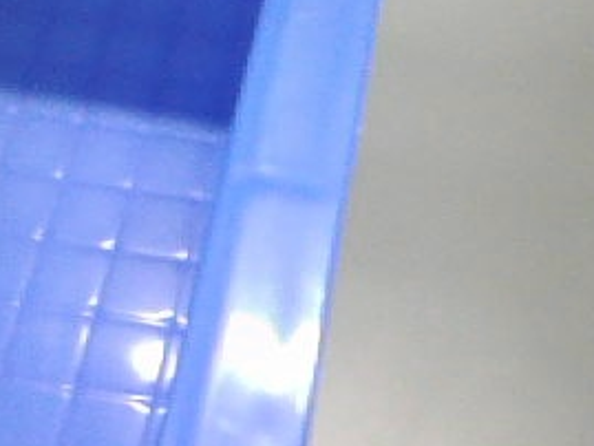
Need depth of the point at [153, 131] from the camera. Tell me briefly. The point at [153, 131] sits about 336 mm away.
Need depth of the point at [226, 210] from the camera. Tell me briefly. The point at [226, 210] sits about 186 mm away.
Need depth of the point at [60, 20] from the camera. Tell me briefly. The point at [60, 20] sits about 354 mm away.
